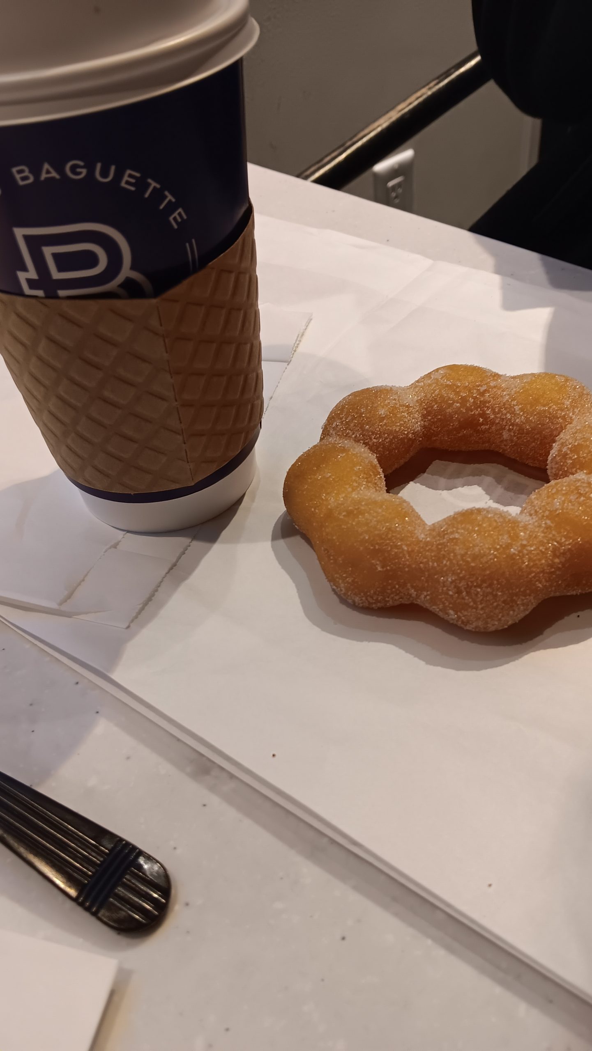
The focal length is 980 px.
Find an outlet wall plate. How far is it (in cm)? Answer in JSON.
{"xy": [395, 180], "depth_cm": 144.5}
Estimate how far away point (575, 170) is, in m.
1.001
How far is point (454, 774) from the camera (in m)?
0.535
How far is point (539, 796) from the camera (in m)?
0.523
